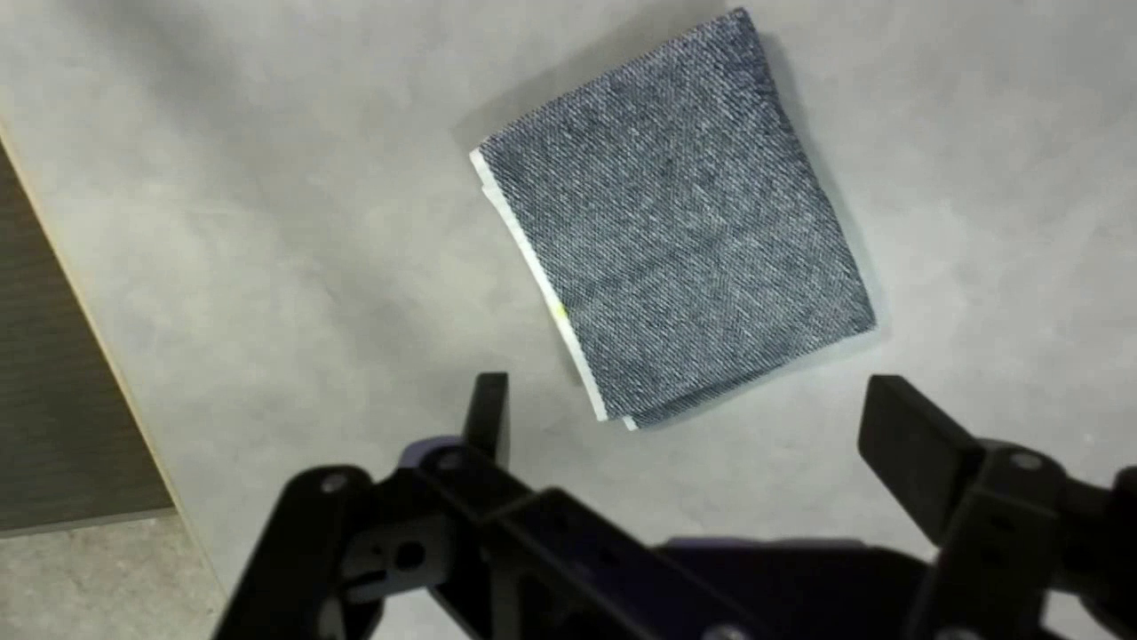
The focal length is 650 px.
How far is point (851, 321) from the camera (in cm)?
47.3
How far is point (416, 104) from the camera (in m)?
0.465
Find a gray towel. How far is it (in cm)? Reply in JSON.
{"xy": [657, 196], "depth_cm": 44.4}
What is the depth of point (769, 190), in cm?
43.2
